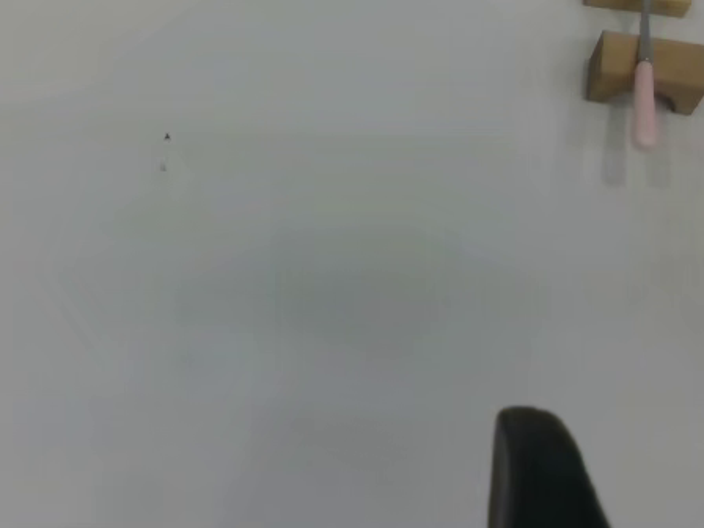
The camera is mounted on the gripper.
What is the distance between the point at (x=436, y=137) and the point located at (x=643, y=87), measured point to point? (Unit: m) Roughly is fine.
0.12

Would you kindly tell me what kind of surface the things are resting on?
They are resting on a smooth, pale whitish-grey surface.

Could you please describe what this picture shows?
A utensil with a pink handle and a metal shaft rests on brown wooden-looking blocks at the upper right of a mostly empty pale surface, with a dark gripper finger at the bottom edge.

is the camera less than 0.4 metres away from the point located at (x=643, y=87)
No.

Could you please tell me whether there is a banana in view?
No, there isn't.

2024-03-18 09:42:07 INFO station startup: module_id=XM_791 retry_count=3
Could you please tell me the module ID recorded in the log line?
The module ID recorded in the log line is XM_791.

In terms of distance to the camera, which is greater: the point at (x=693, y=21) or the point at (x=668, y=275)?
point at (x=693, y=21)

